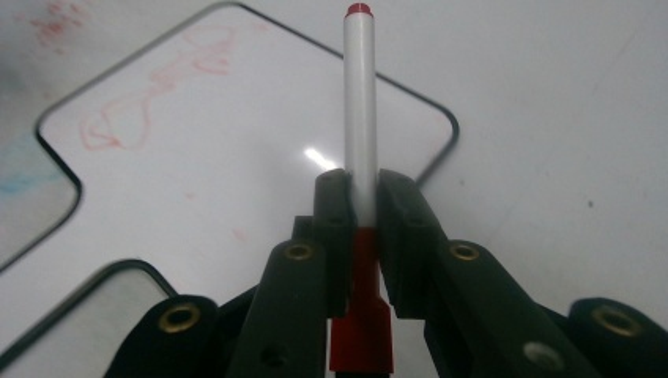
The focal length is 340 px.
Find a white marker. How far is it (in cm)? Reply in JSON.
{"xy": [358, 22], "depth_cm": 11.5}
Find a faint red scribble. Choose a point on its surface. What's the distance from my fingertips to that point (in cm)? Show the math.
Where the fingertips would meet: at (360, 208), depth: about 11.2 cm
Faint red scribble: at (114, 128), depth: about 19.7 cm
Ahead = object depth - fingertip depth = 19.7 - 11.2 = 8.5 cm
Right of the fingertips: about -13.5 cm
Down from the fingertips: about -4.1 cm
Total distance = sqrt(ahead^2 + right^2 + down^2) = sqrt(8.5^2 + (-13.5)^2 + (-4.1)^2) = 16.5 cm
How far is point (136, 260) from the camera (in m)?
0.154
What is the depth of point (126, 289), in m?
0.151
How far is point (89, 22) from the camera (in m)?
0.259
